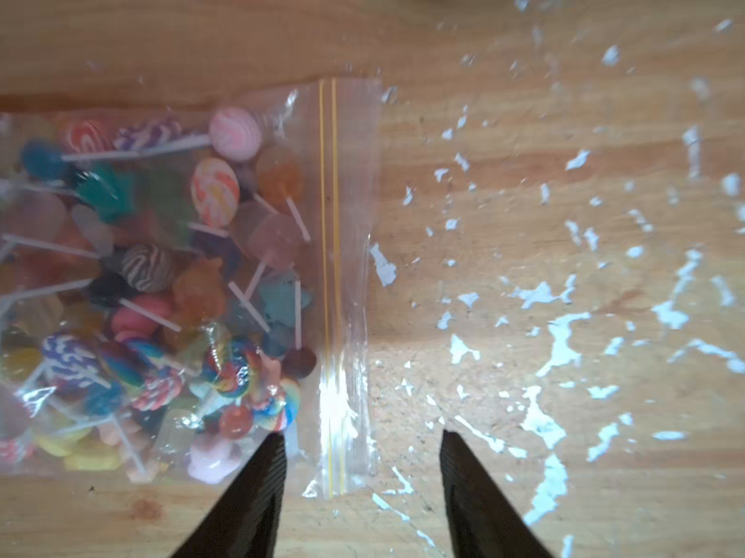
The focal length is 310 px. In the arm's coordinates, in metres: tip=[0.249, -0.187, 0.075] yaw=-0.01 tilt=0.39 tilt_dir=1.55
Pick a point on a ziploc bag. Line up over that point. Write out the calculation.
Ziploc bag: pixel (136, 263)
Going straight down, the gripper lands at: (357, 366)
Gap right in the picture ≈ -0.106 m
Gap up in the picture ≈ 0.050 m
Picture right, in the arm's axes = (cos(yaw), sin(yaw)) = (cos(-0.01), sin(-0.01)) = (1.000, -0.010)
Picture up, in the arm's axes = (-sin(yaw), cos(yaw)) = (0.010, 1.000)
Move = gap right × picture right + gap up × picture up = -0.106 × (1.000, -0.010) + 0.050 × (0.010, 1.000) = (-0.105, 0.051) m
New position = tip + move = (0.249, -0.187) + (-0.105, 0.051) = (0.144, -0.136) m
Length of the move = √((-0.105)² + 0.051²) = 0.117 m
Lined up already (within 0.02 m)? 0.117 ≥ 0.02, so no
